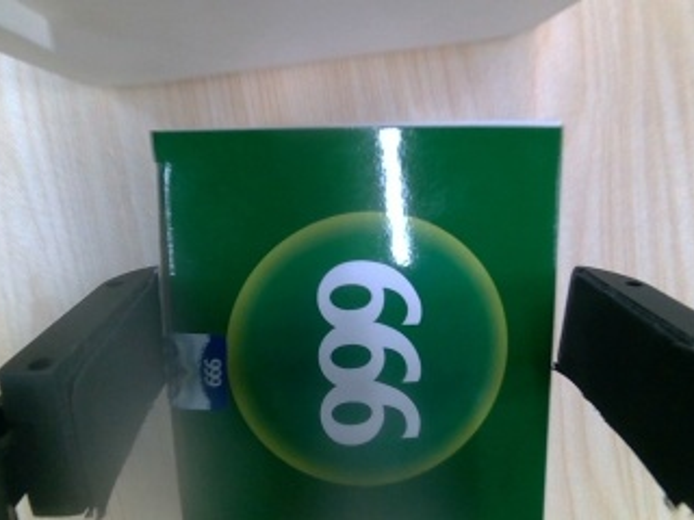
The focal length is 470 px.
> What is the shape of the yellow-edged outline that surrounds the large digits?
A circle
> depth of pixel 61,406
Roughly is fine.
~59 mm
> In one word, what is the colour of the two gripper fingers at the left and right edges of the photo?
Black
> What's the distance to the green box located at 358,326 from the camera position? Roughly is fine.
~82 mm
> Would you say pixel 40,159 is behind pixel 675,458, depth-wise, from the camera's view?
yes
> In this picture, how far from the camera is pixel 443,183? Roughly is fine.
~80 mm
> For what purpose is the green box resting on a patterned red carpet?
The green box is not on a red carpet; it is on a light surface with a wood-grain appearance.
